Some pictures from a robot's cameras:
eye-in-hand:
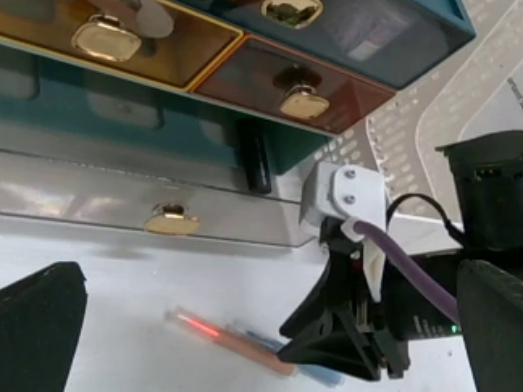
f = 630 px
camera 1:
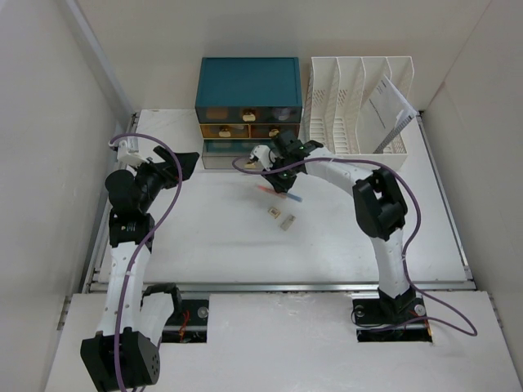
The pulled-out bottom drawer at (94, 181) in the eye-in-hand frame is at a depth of 40 centimeters.
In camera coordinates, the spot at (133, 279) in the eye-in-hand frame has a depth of 46 centimeters.
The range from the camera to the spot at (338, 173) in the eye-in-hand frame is 36 centimeters.
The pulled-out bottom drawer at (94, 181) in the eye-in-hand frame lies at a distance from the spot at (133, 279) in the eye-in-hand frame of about 9 centimeters.
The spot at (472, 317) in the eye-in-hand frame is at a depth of 14 centimeters.
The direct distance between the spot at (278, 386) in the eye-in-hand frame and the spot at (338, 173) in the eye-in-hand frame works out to 22 centimeters.
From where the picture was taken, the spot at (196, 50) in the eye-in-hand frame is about 42 centimeters away.
